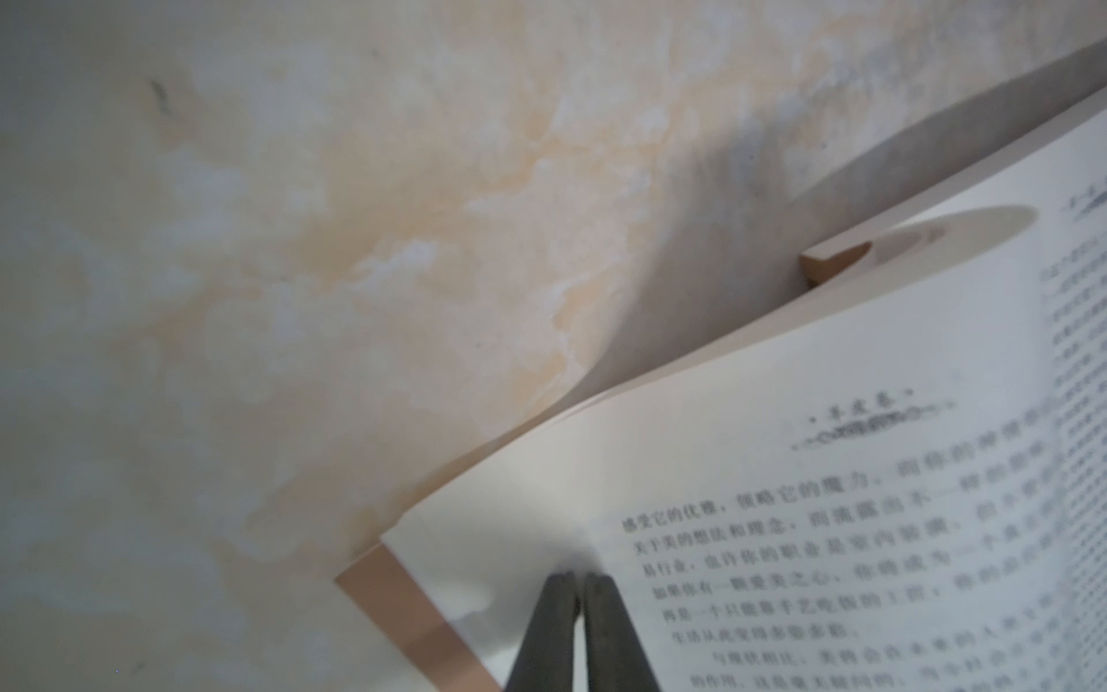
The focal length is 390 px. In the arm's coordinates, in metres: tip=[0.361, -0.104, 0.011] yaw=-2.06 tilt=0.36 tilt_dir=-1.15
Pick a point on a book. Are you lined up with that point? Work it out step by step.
Book: at (832, 496)
Where the gripper would land: (557, 570)
Offset right in the picture ≈ 0.045 m
Offset up in the picture ≈ 0.030 m
Picture right, in the arm's axes = (cos(yaw), sin(yaw)) = (cos(-2.06), sin(-2.06)) = (-0.470, -0.883)
Picture up, in the arm's axes = (-sin(yaw), cos(yaw)) = (0.883, -0.470)
Move = offset right · picture right + offset up · picture up = 0.045 · (-0.470, -0.883) + 0.030 · (0.883, -0.470) = (0.005, -0.054) m
Goal = tip + move = (0.361, -0.104) + (0.005, -0.054) = (0.366, -0.158) m
Length of the move = √(0.005² + (-0.054)²) = 0.054 m
Lined up (within 0.02 m)? 0.054 ≥ 0.02, so no
